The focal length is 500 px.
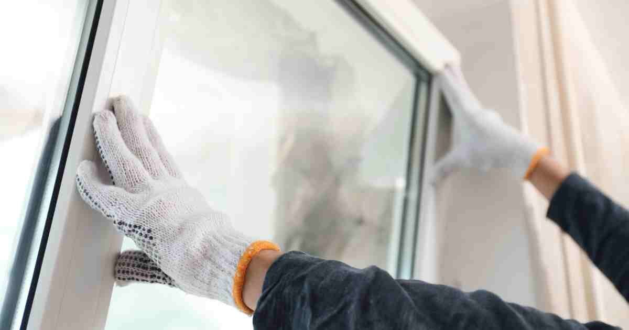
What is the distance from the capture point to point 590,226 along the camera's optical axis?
2.71 ft

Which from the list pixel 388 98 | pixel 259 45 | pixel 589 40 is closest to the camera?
pixel 259 45

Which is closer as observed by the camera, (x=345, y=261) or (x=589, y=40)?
(x=345, y=261)

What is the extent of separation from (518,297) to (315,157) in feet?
1.64

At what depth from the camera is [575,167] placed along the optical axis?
105 centimetres

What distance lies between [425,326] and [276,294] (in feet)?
0.43

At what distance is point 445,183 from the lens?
1.13 m

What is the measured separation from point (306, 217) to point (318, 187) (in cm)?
6

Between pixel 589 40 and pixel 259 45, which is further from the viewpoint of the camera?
pixel 589 40

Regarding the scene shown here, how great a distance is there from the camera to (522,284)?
0.99 m

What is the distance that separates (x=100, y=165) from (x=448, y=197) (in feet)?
2.66

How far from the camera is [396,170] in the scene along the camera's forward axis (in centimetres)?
110

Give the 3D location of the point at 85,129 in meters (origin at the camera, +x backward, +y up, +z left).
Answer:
(-0.49, 0.03, 0.22)

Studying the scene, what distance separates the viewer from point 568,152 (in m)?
1.08

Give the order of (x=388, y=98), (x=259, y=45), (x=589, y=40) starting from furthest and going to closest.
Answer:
(x=589, y=40) > (x=388, y=98) > (x=259, y=45)

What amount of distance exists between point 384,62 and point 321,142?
0.29 meters

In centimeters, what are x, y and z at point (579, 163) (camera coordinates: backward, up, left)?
(-105, 0, -56)

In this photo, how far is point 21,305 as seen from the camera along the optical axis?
461 mm

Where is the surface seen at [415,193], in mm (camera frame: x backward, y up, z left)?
(-1139, -64, -231)

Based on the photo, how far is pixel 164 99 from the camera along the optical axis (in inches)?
23.6

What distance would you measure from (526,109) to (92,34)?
91cm

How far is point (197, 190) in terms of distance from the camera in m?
0.53

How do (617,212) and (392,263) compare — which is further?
(392,263)
